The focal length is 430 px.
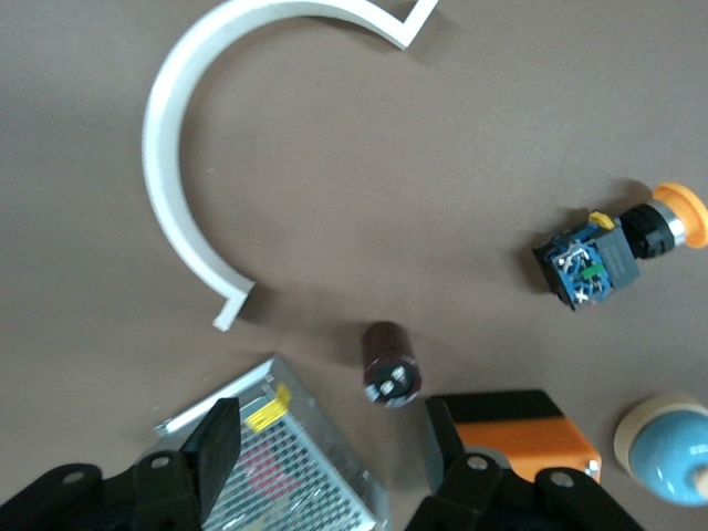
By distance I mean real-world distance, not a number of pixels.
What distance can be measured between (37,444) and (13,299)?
9.8 cm

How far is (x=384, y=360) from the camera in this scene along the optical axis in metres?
0.207

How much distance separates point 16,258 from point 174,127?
124mm

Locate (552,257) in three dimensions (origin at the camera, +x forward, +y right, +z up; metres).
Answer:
(0.223, 0.102, 0.007)

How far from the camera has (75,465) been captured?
0.349ft

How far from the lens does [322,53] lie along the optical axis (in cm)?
21.6

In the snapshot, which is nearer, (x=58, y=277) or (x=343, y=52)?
(x=343, y=52)

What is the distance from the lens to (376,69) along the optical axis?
8.57 inches

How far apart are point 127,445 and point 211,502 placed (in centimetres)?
18.5

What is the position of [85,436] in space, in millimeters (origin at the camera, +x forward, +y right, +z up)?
(271, -173, -106)

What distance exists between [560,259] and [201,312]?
0.200m

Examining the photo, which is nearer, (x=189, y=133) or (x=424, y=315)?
(x=189, y=133)

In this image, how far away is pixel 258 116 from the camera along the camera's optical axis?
223 millimetres

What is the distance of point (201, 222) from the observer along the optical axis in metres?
0.237

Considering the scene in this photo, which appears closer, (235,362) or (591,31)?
(591,31)

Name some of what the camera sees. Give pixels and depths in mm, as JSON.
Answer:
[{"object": "capacitor", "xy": [389, 365], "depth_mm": 207}]

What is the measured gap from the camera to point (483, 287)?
24.9 centimetres

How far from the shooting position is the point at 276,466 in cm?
23.3
